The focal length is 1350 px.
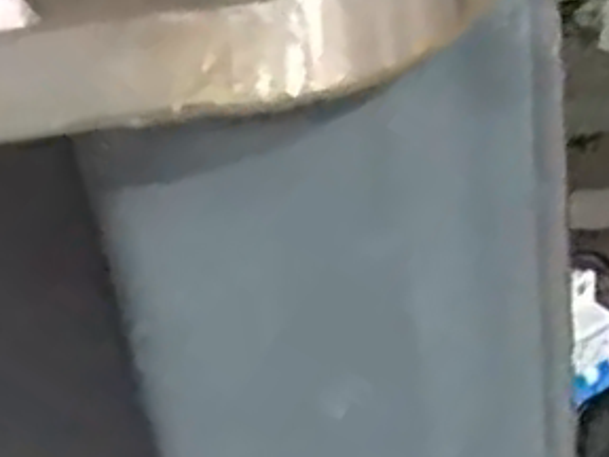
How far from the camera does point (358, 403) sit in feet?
0.75

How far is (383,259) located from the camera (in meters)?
0.21

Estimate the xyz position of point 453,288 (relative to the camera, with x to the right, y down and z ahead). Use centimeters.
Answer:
(2.4, 1.0, 21.9)

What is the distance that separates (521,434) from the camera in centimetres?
25.7

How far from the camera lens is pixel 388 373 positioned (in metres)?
0.23

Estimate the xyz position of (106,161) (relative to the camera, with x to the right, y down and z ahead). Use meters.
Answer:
(-0.028, -0.010, 0.198)

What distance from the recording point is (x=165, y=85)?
6.91 inches

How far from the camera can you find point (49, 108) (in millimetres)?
177

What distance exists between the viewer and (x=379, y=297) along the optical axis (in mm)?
213

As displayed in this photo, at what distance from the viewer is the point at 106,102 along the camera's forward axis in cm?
17.6

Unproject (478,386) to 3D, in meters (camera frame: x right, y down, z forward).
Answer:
(0.031, 0.028, 0.239)

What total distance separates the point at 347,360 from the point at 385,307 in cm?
1.2

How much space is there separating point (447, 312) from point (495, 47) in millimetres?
45

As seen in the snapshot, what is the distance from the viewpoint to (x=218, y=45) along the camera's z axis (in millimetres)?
173
